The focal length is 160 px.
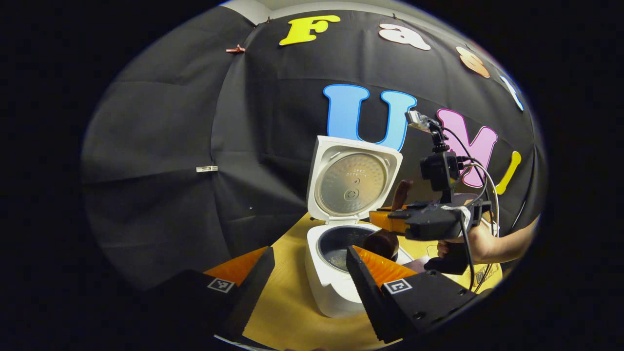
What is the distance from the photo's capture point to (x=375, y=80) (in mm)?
407

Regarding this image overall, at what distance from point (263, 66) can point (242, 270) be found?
786mm

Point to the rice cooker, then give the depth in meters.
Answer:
(336, 277), 0.227 meters

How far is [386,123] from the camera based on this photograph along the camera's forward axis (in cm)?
46.3

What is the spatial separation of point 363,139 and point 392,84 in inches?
10.60

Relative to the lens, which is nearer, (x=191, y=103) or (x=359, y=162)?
(x=359, y=162)

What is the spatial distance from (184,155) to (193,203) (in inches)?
8.62

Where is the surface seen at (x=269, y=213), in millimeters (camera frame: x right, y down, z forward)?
(-213, 188, 763)

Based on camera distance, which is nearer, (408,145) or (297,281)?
(297,281)

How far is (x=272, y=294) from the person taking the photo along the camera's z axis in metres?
0.28

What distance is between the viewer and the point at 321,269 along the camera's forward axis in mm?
247

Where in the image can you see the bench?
(288, 316)

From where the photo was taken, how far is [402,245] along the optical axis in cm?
52.6

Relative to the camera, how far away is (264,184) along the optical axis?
0.71m

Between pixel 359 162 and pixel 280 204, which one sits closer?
pixel 359 162

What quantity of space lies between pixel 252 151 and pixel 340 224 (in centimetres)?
50.8

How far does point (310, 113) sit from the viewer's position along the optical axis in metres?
0.54

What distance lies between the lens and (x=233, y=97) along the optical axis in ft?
1.78

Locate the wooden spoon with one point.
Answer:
[382, 242]

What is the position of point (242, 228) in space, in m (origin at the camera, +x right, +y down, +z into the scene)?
(-0.354, 0.275, 0.707)
